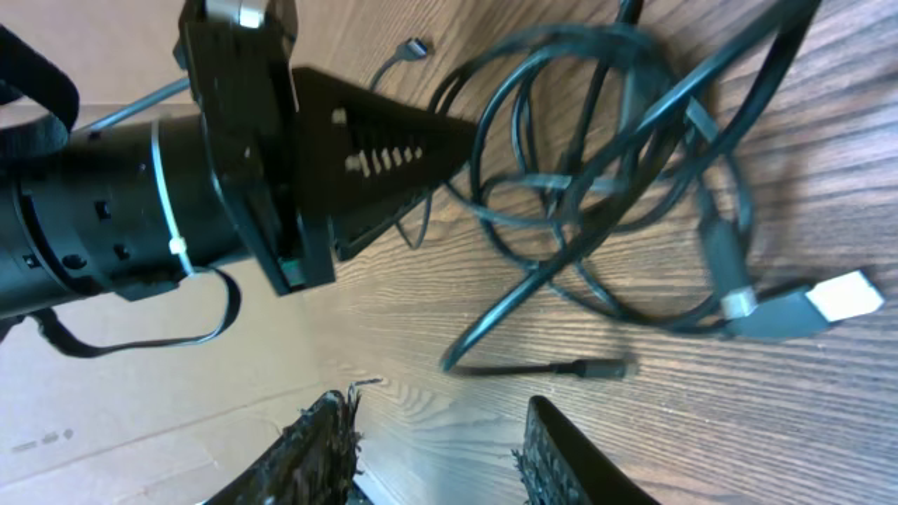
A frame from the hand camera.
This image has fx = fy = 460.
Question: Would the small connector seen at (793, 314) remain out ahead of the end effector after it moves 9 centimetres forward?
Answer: nope

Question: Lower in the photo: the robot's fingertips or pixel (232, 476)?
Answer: Pixel (232, 476) is lower in the photo.

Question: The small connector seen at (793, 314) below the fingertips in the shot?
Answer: Nope.

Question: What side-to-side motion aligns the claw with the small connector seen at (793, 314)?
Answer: The lateral move that lines the hand up with the small connector seen at (793, 314) is 115 millimetres right.

